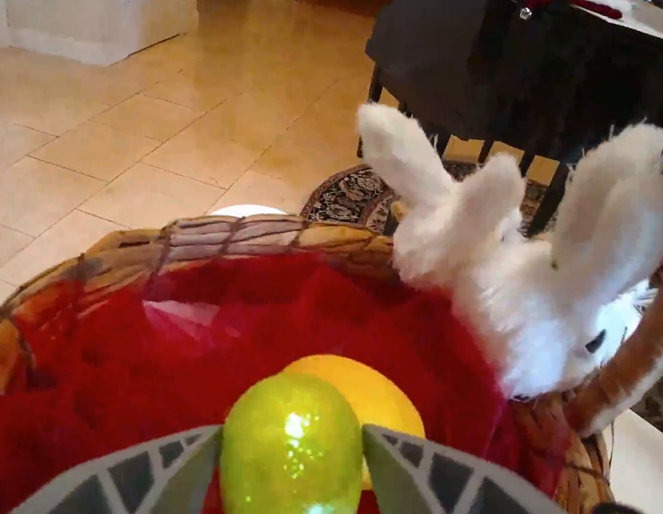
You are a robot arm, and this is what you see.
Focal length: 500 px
Q1. Find the difference in distance from the camera, point (x=539, y=197) versus the glittery green easter egg at (x=290, y=467).
A1. Something like 219.8 cm.

Q2. Okay, point (x=644, y=158) versus point (x=592, y=388): which one's closer to the camera?
A2. Point (x=644, y=158) is nearer.

Q3. Tell me the distance between the camera and point (x=390, y=422).
A3. Roughly 14.7 cm.

Q4. Can you measure the glittery green easter egg at (x=290, y=467) to point (x=311, y=484)?
A4. The distance is about 0.6 cm.

Q5. For the yellow egg at (x=381, y=391) and point (x=311, y=484), whose distance to the camera is larger?
A5. It would be the yellow egg at (x=381, y=391).

Q6. Point (x=338, y=116) is less than 200 cm from camera, true? Write 1 for yes and 0 for no.
A6. 0

